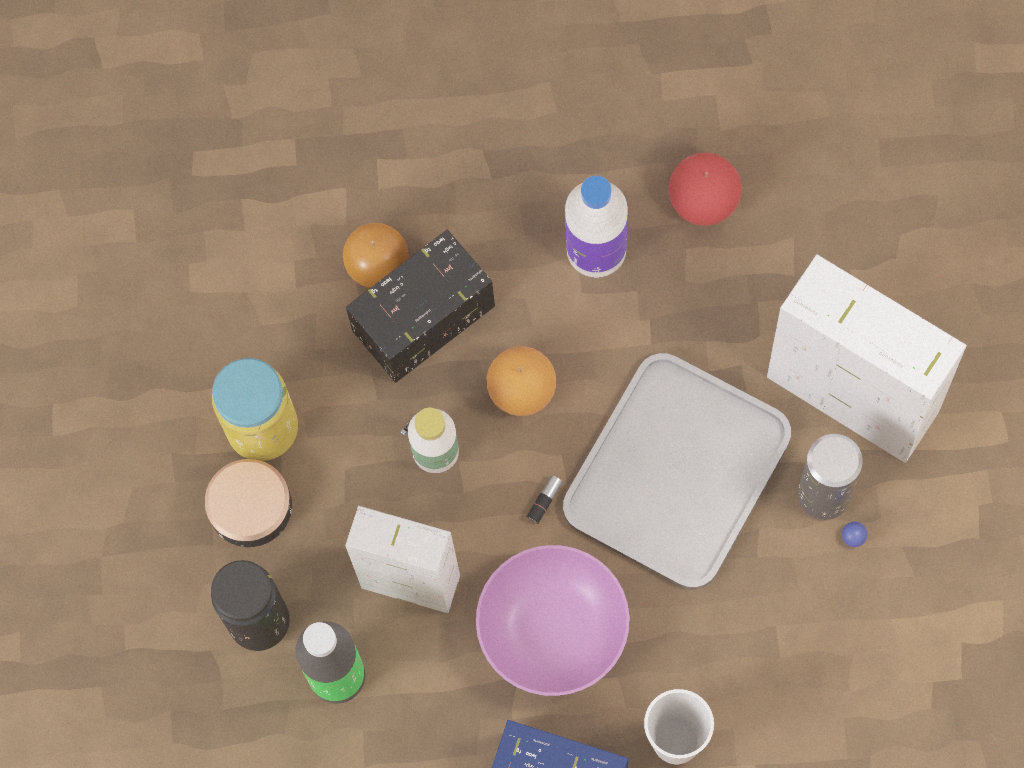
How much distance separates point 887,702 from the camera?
103.51 inches

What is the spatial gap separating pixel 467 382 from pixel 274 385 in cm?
22.7

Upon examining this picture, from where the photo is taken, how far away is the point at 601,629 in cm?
265.1

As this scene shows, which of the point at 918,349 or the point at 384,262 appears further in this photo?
the point at 384,262

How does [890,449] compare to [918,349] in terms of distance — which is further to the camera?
[890,449]

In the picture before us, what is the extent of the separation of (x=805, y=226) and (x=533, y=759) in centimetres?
63.6

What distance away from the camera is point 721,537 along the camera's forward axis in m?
2.681

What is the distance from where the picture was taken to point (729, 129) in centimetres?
281.6

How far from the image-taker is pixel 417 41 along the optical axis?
2.858 meters

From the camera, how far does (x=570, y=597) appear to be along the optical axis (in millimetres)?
2667

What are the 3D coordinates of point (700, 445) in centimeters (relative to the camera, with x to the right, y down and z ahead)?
(19.1, 6.2, 271.1)

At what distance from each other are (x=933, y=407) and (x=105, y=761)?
0.882 meters

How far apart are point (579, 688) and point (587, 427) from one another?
0.917 feet

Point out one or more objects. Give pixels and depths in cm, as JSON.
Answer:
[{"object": "bottle", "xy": [330, 662], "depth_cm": 250.9}]

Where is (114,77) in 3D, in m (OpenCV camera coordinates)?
(-0.424, -0.327, 2.856)

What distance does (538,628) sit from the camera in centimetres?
265.8

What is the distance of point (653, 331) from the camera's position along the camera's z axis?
2752 mm
